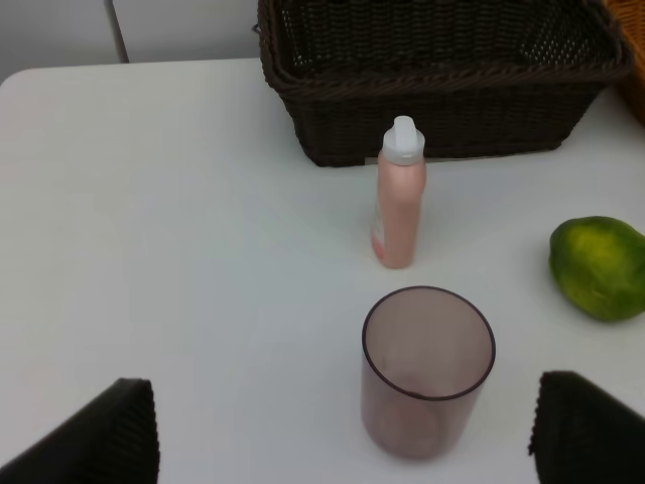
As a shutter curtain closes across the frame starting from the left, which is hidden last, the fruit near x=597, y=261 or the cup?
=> The fruit
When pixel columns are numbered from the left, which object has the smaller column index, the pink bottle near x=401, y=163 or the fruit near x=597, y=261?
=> The pink bottle
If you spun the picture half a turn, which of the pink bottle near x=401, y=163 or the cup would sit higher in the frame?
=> The cup
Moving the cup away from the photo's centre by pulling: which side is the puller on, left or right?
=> Right
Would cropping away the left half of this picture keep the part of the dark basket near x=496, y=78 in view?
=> Yes
